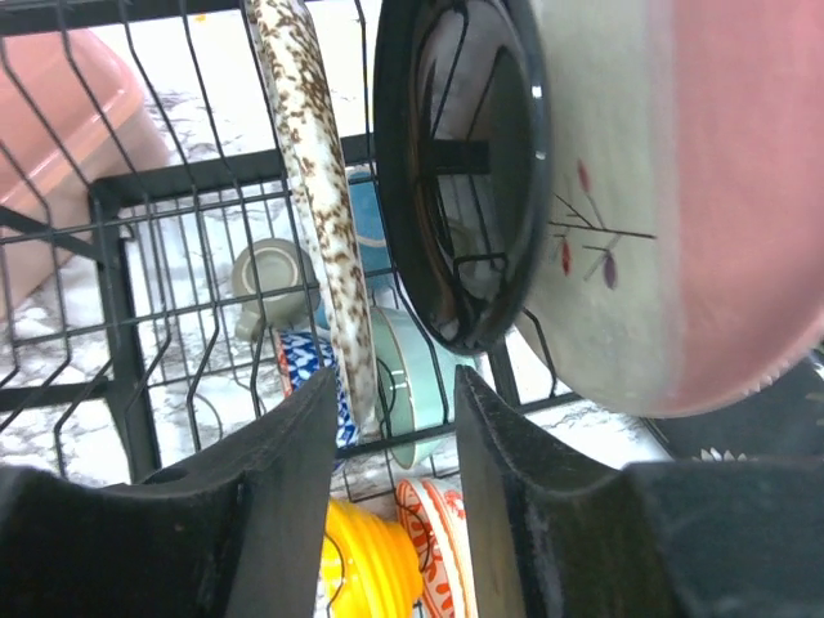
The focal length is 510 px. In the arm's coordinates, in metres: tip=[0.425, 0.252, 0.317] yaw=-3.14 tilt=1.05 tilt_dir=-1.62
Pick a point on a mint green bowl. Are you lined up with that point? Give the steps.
Mint green bowl: pixel (407, 379)
Spot straight below the gripper: (381, 392)
Error right in the picture ≈ 0.016 m
Error up in the picture ≈ 0.008 m
Picture right, in the arm's axes = (cos(yaw), sin(yaw)) = (cos(-3.14), sin(-3.14)) = (-1.000, -0.002)
Picture up, in the arm's axes = (-sin(yaw), cos(yaw)) = (0.002, -1.000)
Move = error right × picture right + error up × picture up = 0.016 × (-1.000, -0.002) + 0.008 × (0.002, -1.000) = (-0.016, -0.008) m
Goal = tip + move = (0.425, 0.252) + (-0.016, -0.008) = (0.409, 0.244) m
Distance to move = √((-0.016)² + (-0.008)²) = 0.018 m
Lined up (within 0.02 m)? 0.018 < 0.02, so yes
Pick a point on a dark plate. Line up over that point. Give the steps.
Dark plate: pixel (461, 102)
Spot straight below the gripper: (381, 392)
Error right in the picture ≈ 0.025 m
Error up in the picture ≈ 0.100 m
Picture right, in the arm's axes = (cos(yaw), sin(yaw)) = (cos(-3.14), sin(-3.14)) = (-1.000, -0.002)
Picture up, in the arm's axes = (-sin(yaw), cos(yaw)) = (0.002, -1.000)
Move = error right × picture right + error up × picture up = 0.025 × (-1.000, -0.002) + 0.100 × (0.002, -1.000) = (-0.025, -0.100) m
Goal = tip + move = (0.425, 0.252) + (-0.025, -0.100) = (0.400, 0.152) m
Distance to move = √((-0.025)² + (-0.100)²) = 0.103 m
Already lined up (within 0.02 m)? 0.103 ≥ 0.02, so no
